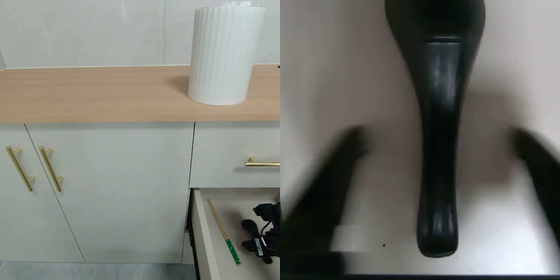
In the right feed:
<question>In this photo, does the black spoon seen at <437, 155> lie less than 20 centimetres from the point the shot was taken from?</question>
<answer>Yes.</answer>
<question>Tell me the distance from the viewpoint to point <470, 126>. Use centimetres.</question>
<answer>14.0 centimetres.</answer>
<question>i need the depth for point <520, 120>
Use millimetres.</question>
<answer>142 millimetres.</answer>
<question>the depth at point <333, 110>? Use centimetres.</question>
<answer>13.9 centimetres.</answer>
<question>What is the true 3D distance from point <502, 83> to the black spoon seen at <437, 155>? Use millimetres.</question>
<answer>57 millimetres.</answer>
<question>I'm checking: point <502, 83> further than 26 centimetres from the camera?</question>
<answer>No.</answer>
